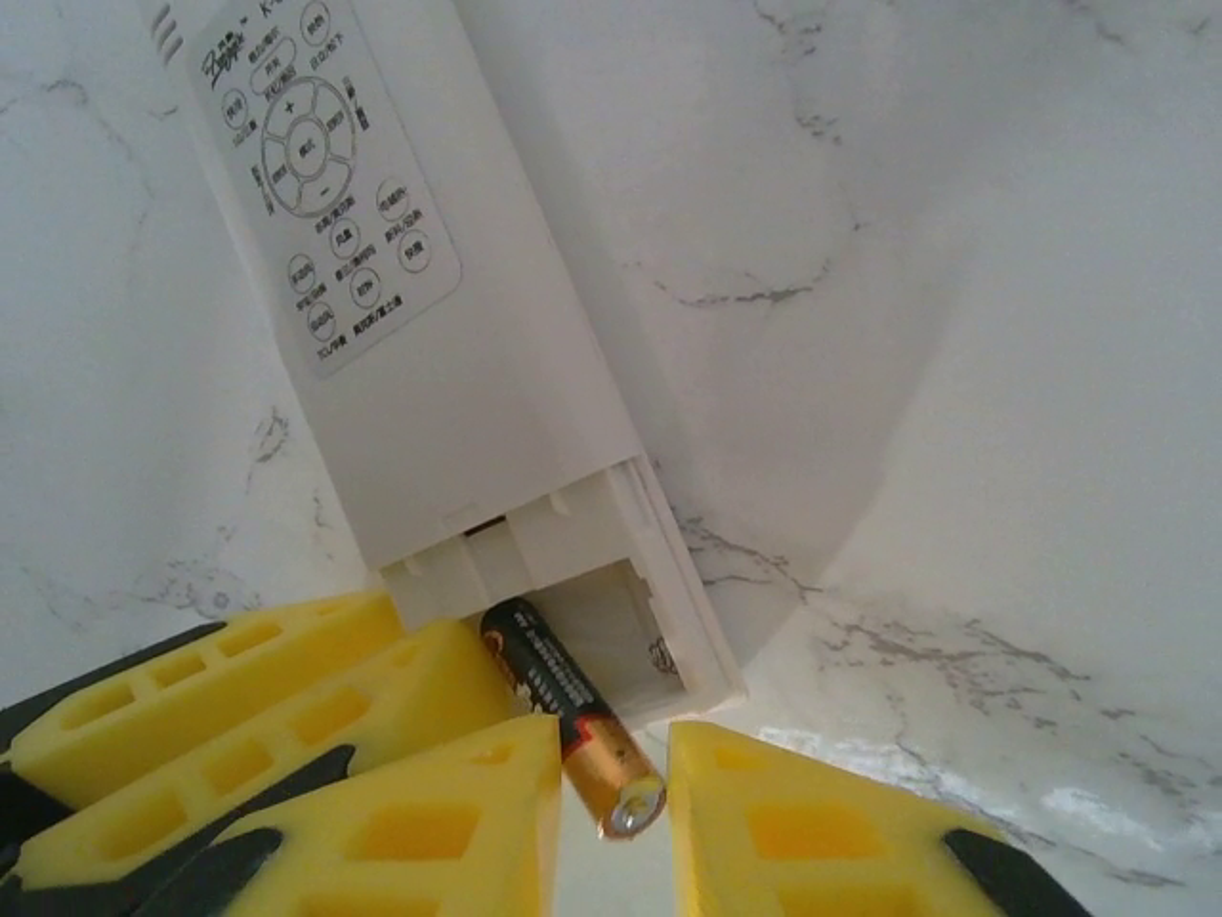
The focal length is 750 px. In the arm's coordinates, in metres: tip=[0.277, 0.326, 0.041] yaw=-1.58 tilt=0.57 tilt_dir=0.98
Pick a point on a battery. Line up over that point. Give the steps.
Battery: pixel (621, 788)
Where the gripper would land: (680, 693)
Gap right in the image ≈ -0.003 m
Gap up in the image ≈ -0.009 m
Image right, in the arm's axes = (cos(yaw), sin(yaw)) = (cos(-1.58), sin(-1.58)) = (-0.009, -1.000)
Image up, in the arm's axes = (-sin(yaw), cos(yaw)) = (1.000, -0.009)
Move = gap right × image right + gap up × image up = -0.003 × (-0.009, -1.000) + (-0.009) × (1.000, -0.009) = (-0.009, 0.003) m
Target = tip + move = (0.277, 0.326) + (-0.009, 0.003) = (0.268, 0.329) m
Length of the move = √((-0.009)² + 0.003²) = 0.009 m
Already lined up (within 0.02 m)? 0.009 < 0.02, so yes
